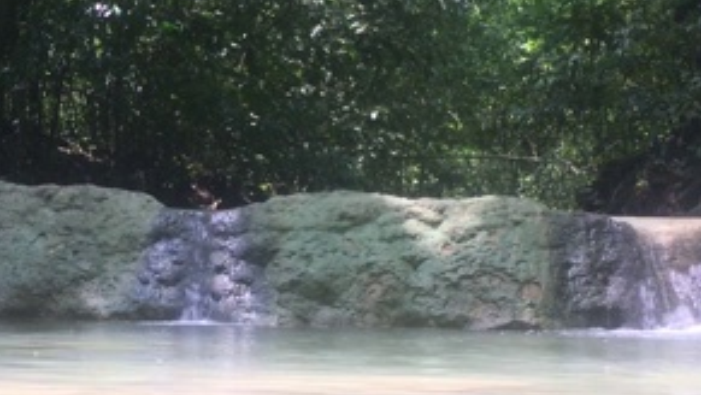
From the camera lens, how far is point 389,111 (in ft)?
48.2

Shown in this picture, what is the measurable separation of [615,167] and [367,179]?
292cm

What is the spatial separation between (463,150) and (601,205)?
103 inches

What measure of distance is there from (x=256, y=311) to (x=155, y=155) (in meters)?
4.64

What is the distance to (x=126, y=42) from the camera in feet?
39.7

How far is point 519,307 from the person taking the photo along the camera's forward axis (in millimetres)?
9177

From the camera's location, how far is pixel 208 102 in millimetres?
13111

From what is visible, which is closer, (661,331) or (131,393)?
(131,393)

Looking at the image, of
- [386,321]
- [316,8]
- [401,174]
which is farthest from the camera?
[401,174]

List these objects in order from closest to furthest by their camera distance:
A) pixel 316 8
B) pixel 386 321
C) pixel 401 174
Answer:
pixel 386 321
pixel 316 8
pixel 401 174

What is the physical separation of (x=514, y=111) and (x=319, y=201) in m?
5.68

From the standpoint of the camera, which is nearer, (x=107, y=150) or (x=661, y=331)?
(x=661, y=331)

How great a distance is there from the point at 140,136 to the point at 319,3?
2423mm

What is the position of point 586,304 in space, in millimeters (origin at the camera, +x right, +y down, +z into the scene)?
(1711, 783, 9358)

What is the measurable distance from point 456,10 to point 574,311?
4.87m

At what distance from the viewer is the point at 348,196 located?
9908 millimetres

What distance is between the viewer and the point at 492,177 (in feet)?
56.5

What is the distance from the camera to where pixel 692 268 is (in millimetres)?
10042

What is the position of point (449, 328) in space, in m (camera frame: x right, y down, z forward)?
(0.69, 0.92, 8.94)

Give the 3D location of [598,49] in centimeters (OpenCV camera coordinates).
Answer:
(274, -164, 1435)

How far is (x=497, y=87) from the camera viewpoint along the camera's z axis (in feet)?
52.3

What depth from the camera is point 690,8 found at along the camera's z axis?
1402 cm

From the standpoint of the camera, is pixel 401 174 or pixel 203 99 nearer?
pixel 203 99
